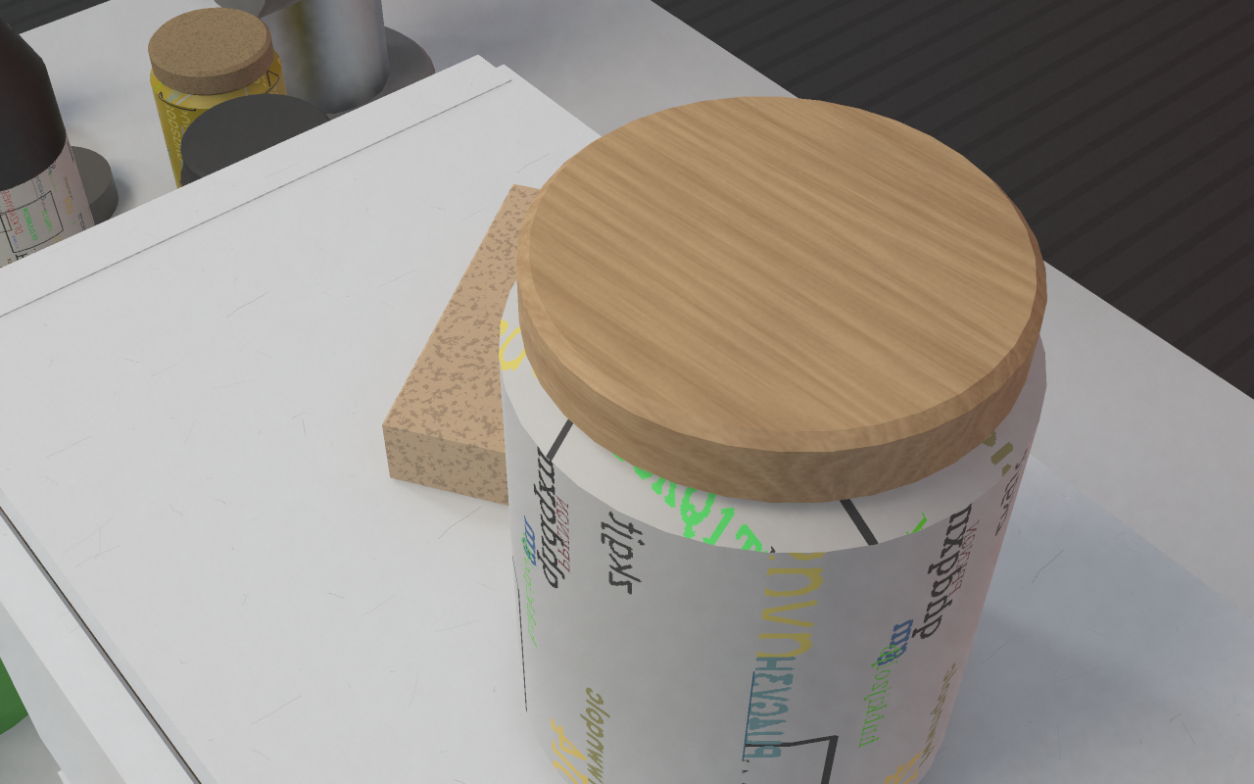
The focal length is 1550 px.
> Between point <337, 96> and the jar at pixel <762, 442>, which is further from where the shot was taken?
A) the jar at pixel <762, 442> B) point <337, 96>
B)
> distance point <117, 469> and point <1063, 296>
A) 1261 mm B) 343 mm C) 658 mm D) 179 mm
C)
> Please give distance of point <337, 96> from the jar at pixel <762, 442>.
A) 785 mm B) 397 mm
A)
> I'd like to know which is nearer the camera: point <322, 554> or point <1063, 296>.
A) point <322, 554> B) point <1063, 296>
A)
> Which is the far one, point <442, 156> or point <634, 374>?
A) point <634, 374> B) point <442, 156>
B)
